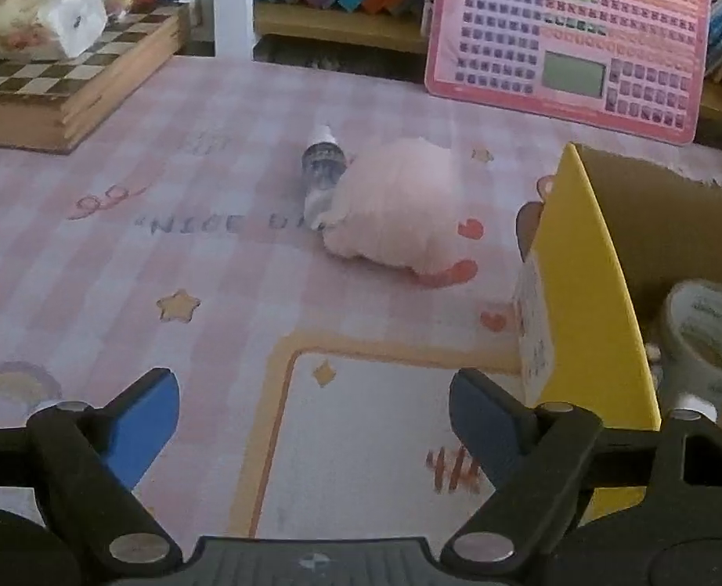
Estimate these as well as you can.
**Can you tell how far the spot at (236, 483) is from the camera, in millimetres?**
Roughly 265 millimetres.

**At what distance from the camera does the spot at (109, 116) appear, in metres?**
Roughly 0.495 metres.

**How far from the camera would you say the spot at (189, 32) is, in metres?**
Roughly 0.639 metres.

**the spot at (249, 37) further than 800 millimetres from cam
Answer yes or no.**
No.

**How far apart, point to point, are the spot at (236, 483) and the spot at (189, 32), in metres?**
Roughly 0.573 metres.

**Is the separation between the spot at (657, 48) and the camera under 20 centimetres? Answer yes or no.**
No.

